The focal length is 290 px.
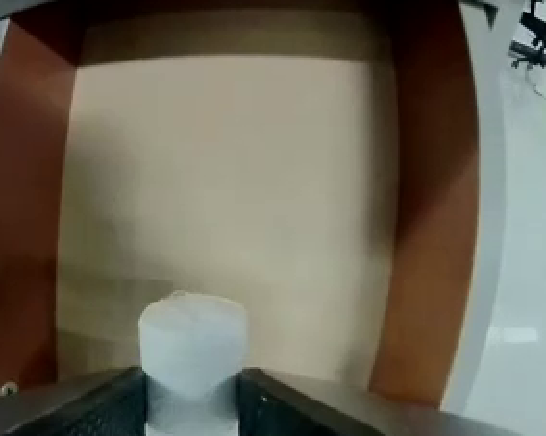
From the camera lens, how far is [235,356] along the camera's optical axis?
95 mm

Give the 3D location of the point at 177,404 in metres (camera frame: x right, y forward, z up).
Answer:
(-0.031, 0.089, -0.067)

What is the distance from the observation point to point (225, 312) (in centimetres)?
9.6

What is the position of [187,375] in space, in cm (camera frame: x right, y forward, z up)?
(-2.8, 8.9, -5.5)

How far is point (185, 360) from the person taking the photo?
0.292ft

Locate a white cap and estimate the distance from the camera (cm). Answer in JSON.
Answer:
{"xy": [195, 340], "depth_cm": 8.9}

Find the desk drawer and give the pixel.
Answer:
[223, 160]

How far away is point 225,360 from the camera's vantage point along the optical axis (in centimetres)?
9.3

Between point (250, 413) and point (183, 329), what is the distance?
0.04m

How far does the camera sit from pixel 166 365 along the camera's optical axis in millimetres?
88

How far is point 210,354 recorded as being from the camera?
0.09m

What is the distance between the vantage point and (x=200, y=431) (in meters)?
0.09

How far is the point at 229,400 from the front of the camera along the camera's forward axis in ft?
0.31
